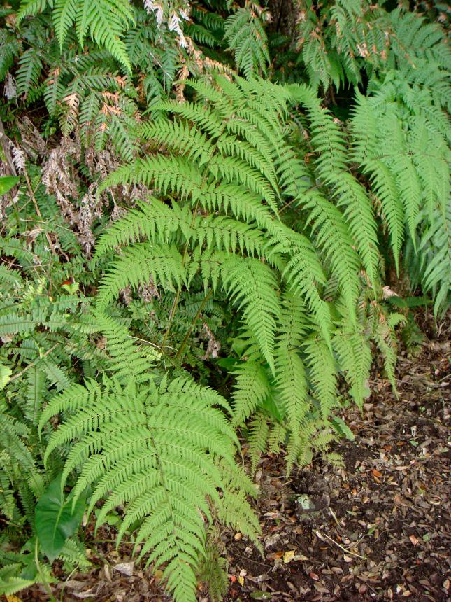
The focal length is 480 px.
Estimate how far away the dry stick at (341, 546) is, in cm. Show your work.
Endpoints: (313, 530), (365, 560)
Physical size ≈ 34.0 cm
Size in the image = √((365 - 313)² + (560 - 530)²) = 60 px
Depth = focal length × physical size / size in the image = 480 × 34.0 / 60 = 272.0 cm
